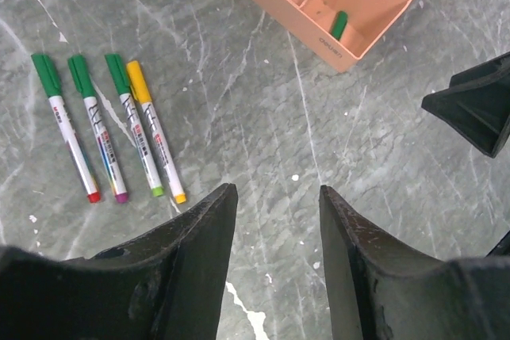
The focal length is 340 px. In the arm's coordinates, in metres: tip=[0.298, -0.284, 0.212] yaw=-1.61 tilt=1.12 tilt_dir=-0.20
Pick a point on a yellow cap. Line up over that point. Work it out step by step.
Yellow cap: at (139, 88)
Spot straight below the gripper: (222, 208)
Gap right in the image ~ -0.085 m
Gap up in the image ~ 0.110 m
Image right, in the arm's axes = (cos(yaw), sin(yaw)) = (cos(-1.61), sin(-1.61)) = (-0.039, -0.999)
Image up, in the arm's axes = (-sin(yaw), cos(yaw)) = (0.999, -0.039)
Move = gap right * image right + gap up * image up = -0.085 * (-0.039, -0.999) + 0.110 * (0.999, -0.039) = (0.113, 0.081) m
Target = tip + move = (0.298, -0.284) + (0.113, 0.081) = (0.411, -0.203) m
Distance to move = sqrt(0.113**2 + 0.081**2) = 0.139 m
Lined up before the move (within 0.02 m)? 0.139 >= 0.02, so no
